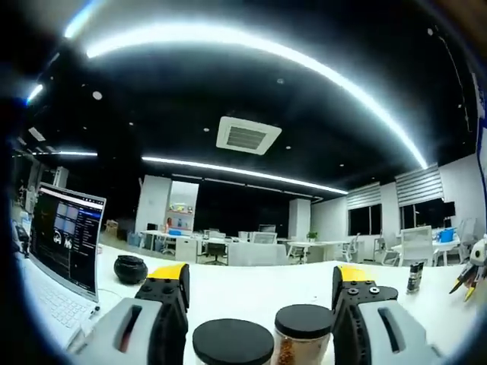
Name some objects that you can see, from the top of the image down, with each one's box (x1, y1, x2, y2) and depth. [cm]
ceiling air conditioner: [216, 116, 282, 155]; 242.1 cm
white window blind: [347, 182, 381, 210]; 428.9 cm
green potted plant: [307, 231, 318, 243]; 429.3 cm
white office chair: [250, 232, 277, 244]; 225.6 cm
white office chair: [341, 233, 360, 262]; 309.0 cm
white office chair: [175, 238, 199, 263]; 270.3 cm
white desk: [287, 241, 348, 263]; 361.6 cm
white office chair: [228, 243, 288, 266]; 106.7 cm

